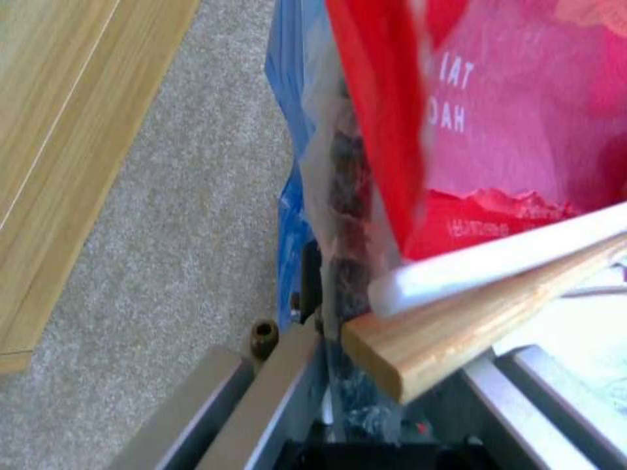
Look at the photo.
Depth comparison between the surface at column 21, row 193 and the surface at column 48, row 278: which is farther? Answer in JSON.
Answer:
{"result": "surface at column 48, row 278"}
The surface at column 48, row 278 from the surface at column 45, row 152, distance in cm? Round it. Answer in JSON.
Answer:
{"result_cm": 11}
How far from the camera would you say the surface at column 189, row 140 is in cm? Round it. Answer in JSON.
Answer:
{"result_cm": 37}
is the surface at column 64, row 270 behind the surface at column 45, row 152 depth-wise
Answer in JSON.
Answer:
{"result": true}
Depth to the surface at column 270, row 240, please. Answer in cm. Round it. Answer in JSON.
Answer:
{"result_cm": 35}
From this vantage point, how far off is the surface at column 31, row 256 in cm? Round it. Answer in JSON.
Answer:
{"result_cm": 30}
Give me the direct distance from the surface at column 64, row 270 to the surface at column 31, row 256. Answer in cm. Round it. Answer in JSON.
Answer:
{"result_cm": 5}
